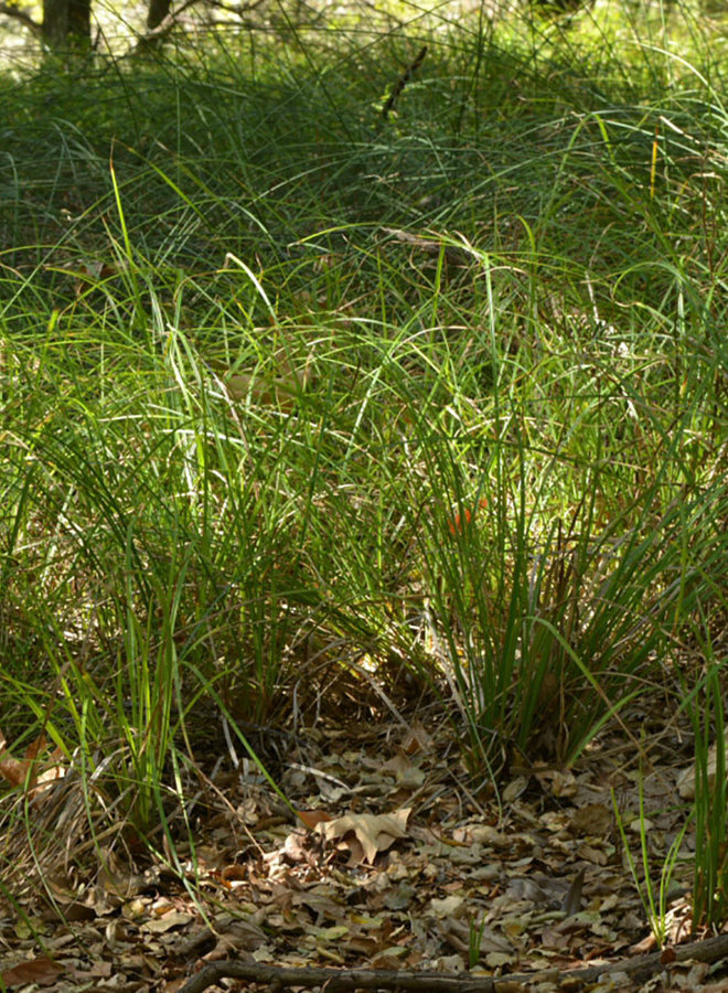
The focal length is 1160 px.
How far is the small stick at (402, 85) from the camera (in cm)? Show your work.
Endpoints: (425, 45), (381, 115)
Physical size ≈ 38.5 cm
Size in pixels = √((425 − 381)² + (115 − 45)²) = 83 px
Depth = focal length × physical size / size in pixels = 1160 × 38.5 / 83 = 538.1 cm
